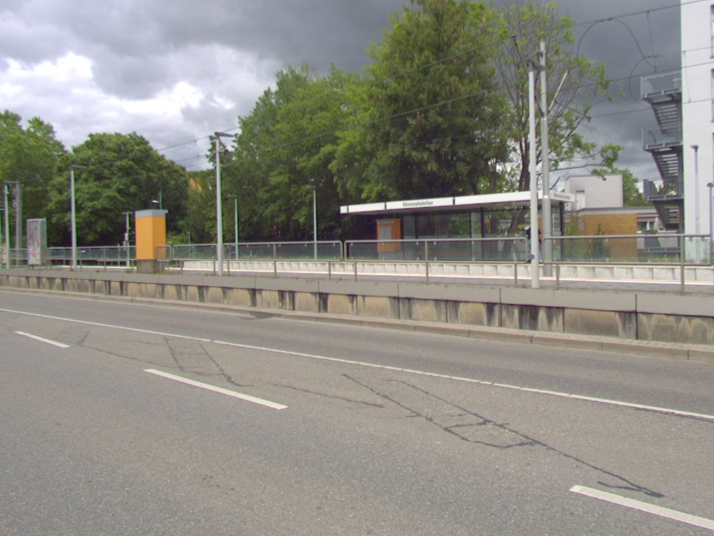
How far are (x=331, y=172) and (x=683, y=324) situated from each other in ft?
115

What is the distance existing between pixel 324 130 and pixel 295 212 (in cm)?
819

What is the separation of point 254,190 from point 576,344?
49276 millimetres

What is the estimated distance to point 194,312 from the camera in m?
15.3

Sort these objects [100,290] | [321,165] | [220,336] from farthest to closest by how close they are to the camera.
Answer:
[321,165] > [100,290] > [220,336]

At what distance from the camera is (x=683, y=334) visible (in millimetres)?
8507

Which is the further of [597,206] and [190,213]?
[190,213]

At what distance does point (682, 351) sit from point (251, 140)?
1670 inches

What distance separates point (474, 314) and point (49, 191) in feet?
215

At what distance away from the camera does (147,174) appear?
63.5 m

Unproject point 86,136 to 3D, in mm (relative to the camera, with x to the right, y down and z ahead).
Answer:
(-30681, -14526, 67572)

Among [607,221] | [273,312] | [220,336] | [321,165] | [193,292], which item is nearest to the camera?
[220,336]

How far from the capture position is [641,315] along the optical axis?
896 cm

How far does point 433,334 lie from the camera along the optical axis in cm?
1067

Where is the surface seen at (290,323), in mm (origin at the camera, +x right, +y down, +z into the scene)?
(-1394, 1151, 12581)

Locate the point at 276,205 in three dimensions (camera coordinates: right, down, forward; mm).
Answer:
(-6175, -4788, 45779)

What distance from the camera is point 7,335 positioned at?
1154cm

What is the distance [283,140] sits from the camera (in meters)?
43.3

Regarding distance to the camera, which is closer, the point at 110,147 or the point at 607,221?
the point at 607,221

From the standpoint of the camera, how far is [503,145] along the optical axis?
26103mm

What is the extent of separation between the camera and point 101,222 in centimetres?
6281

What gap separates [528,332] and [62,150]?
74054 millimetres

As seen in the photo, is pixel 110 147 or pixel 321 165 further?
pixel 110 147
